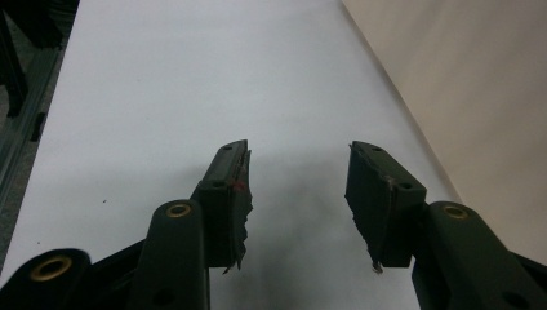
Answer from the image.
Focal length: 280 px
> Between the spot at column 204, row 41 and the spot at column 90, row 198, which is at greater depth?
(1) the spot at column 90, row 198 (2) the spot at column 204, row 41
(2) the spot at column 204, row 41
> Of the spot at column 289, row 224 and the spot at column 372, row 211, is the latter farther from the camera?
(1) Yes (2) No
(2) No
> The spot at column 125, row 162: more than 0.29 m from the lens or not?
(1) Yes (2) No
(2) No
